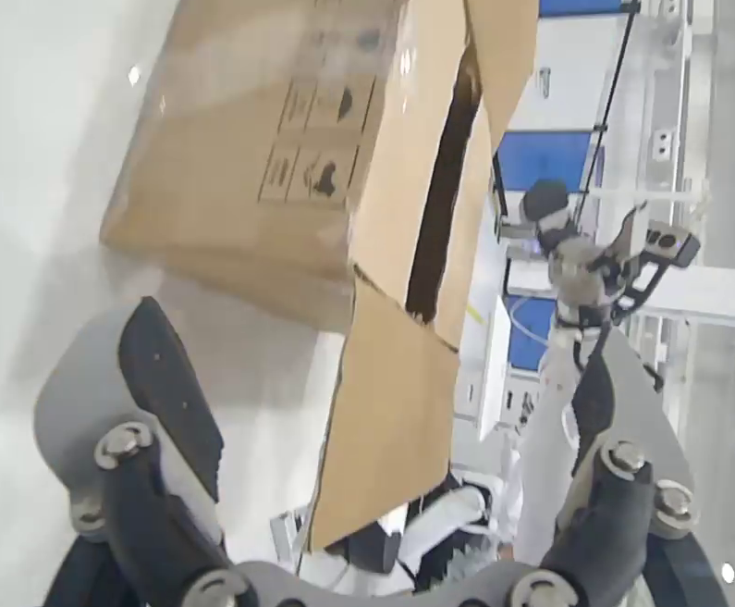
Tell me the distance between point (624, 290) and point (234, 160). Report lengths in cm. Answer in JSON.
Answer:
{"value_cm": 37}
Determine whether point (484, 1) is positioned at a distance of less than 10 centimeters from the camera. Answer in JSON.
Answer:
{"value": false}
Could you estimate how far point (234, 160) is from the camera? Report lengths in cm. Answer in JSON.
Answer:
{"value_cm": 23}
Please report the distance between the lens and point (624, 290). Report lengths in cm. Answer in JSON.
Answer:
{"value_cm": 41}
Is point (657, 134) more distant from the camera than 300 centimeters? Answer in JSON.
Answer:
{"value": true}
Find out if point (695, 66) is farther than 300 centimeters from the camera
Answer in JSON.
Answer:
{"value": true}
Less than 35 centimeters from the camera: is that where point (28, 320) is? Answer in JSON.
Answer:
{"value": true}
